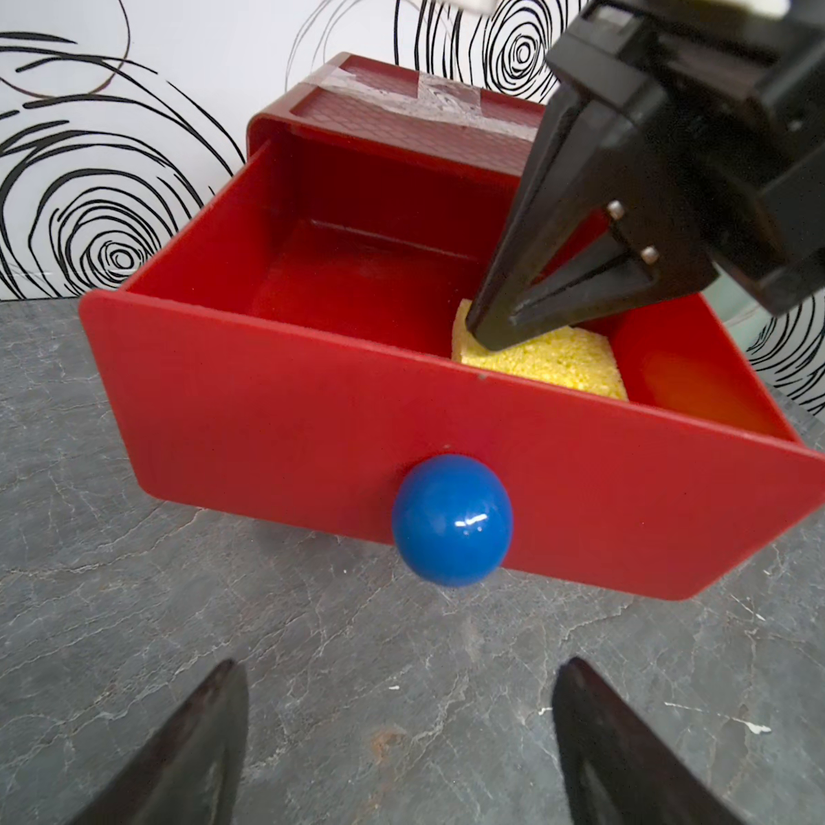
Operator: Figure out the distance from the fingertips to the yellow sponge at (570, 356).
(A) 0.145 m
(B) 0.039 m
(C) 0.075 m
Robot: A
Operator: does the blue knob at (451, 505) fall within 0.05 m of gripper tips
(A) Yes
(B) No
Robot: A
